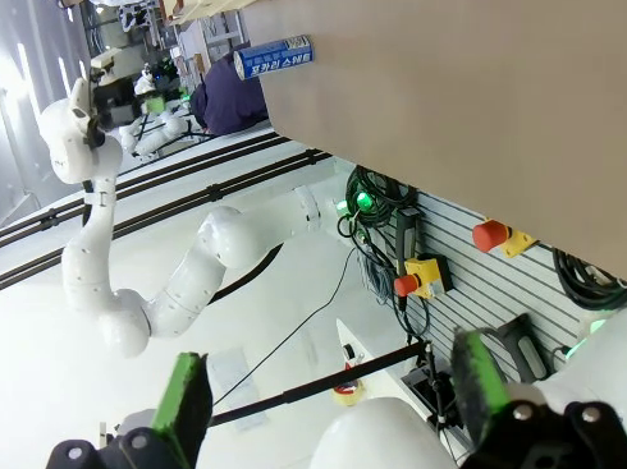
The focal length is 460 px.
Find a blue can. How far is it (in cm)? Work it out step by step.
Pixel: (273, 58)
Edges: (236, 67), (312, 45)
Span in the image = √((312 − 236)² + (67 − 45)²) = 79 px
Physical span ≈ 14.0 cm
Depth = focal length × physical span / span in the image = 460 × 14.0 / 79 = 81.5 cm
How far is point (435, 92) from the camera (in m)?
0.502
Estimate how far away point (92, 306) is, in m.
0.888
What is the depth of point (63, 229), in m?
1.615
